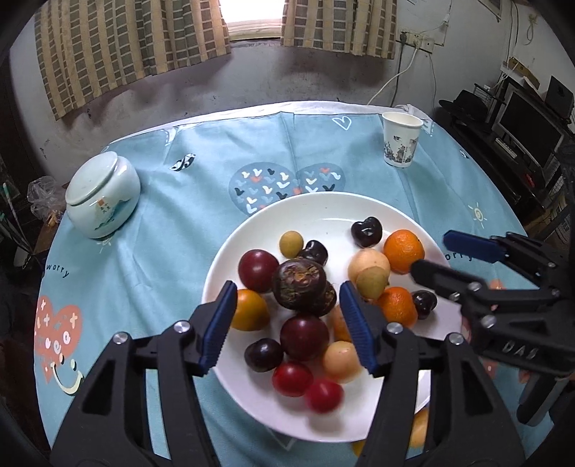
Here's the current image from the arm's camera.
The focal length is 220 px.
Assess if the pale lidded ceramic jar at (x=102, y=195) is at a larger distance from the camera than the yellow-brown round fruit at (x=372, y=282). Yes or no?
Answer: yes
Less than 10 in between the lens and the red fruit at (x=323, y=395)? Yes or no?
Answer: yes
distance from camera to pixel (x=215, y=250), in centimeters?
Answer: About 24.2 cm from the camera.
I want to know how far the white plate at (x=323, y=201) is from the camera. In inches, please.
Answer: I'd say 9.9 in.
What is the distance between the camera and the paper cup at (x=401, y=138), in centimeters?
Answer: It's about 29.5 cm away.
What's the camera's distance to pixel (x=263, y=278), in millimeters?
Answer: The depth is 186 mm.
